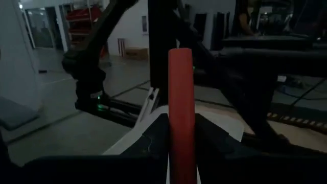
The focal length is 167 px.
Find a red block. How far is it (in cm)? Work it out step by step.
Location: (180, 128)
Edges: (168, 116), (194, 116)
Apparent size = 194 - 168 = 26 px
True size ≈ 1.5 cm
Distance = focal length × true size / apparent size = 167 × 1.5 / 26 = 9.6 cm
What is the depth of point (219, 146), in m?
0.07
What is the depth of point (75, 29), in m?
3.96
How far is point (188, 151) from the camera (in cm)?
8.7
